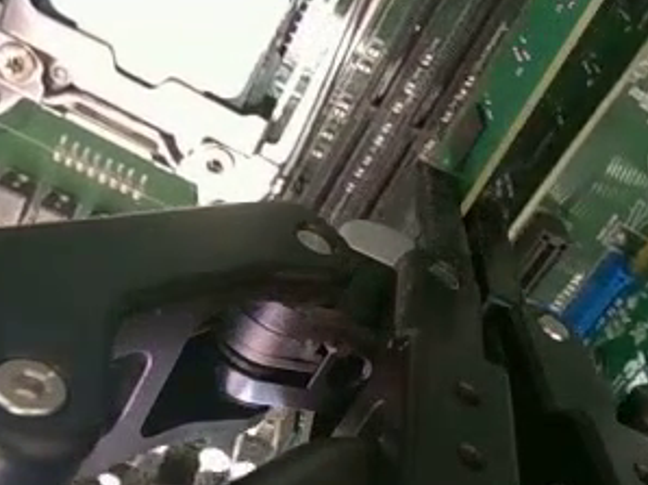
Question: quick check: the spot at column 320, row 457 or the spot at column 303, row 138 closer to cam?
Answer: spot at column 320, row 457

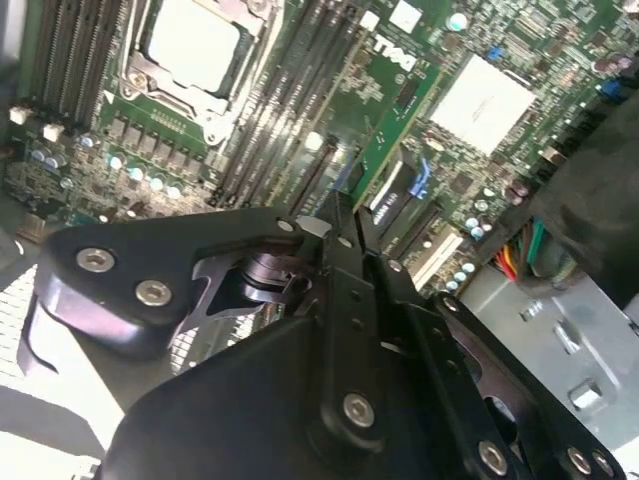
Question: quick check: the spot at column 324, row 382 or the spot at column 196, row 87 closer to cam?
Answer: spot at column 324, row 382

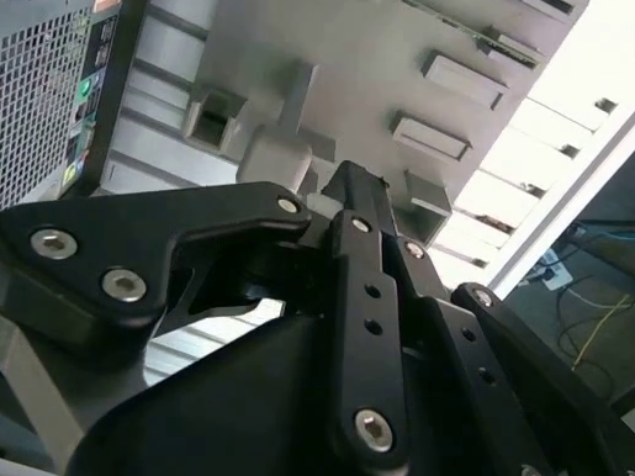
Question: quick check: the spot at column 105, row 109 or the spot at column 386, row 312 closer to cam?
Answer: spot at column 386, row 312

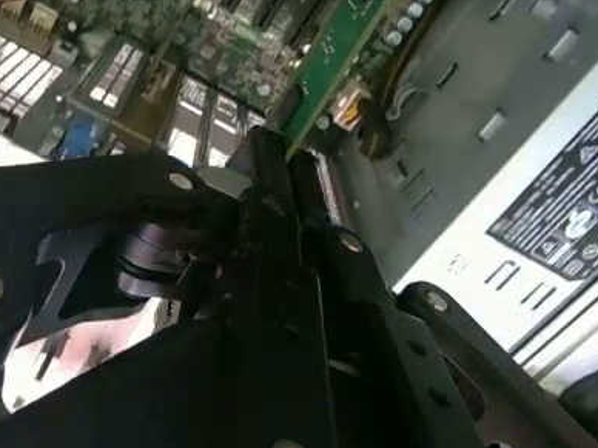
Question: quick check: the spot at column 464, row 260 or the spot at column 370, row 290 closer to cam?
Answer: spot at column 370, row 290

